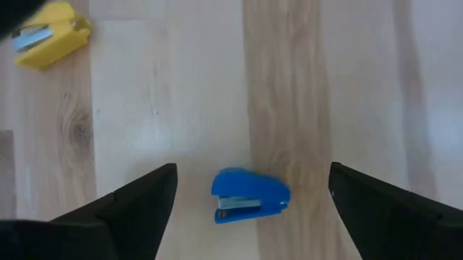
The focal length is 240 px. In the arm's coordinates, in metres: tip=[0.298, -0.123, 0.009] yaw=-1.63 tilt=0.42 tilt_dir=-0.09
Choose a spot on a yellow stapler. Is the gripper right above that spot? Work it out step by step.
Yellow stapler: at (53, 32)
Going straight down, the gripper lands at: (252, 171)
Error right in the image ≈ -0.099 m
Error up in the image ≈ 0.069 m
Image right, in the arm's axes = (cos(yaw), sin(yaw)) = (cos(-1.63), sin(-1.63)) = (-0.059, -0.998)
Image up, in the arm's axes = (-sin(yaw), cos(yaw)) = (0.998, -0.059)
Move = error right × image right + error up × image up = -0.099 × (-0.059, -0.998) + 0.069 × (0.998, -0.059) = (0.075, 0.095) m
Target = tip + move = (0.298, -0.123) + (0.075, 0.095) = (0.373, -0.028) m
Length of the move = √(0.075² + 0.095²) = 0.121 m
Lined up (within 0.02 m)? 0.121 ≥ 0.02, so no
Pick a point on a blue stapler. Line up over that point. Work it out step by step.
Blue stapler: at (253, 194)
Going straight down, the gripper lands at: (252, 171)
Error right in the image ≈ 0.000 m
Error up in the image ≈ -0.011 m
Image right, in the arm's axes = (cos(yaw), sin(yaw)) = (cos(-1.63), sin(-1.63)) = (-0.059, -0.998)
Image up, in the arm's axes = (-sin(yaw), cos(yaw)) = (0.998, -0.059)
Move = error right × image right + error up × image up = 0.000 × (-0.059, -0.998) + (-0.011) × (0.998, -0.059) = (-0.011, 0.001) m
Target = tip + move = (0.298, -0.123) + (-0.011, 0.001) = (0.287, -0.122) m
Length of the move = √((-0.011)² + 0.001²) = 0.011 m
Lined up before moving (within 0.02 m)? 0.011 < 0.02, so yes
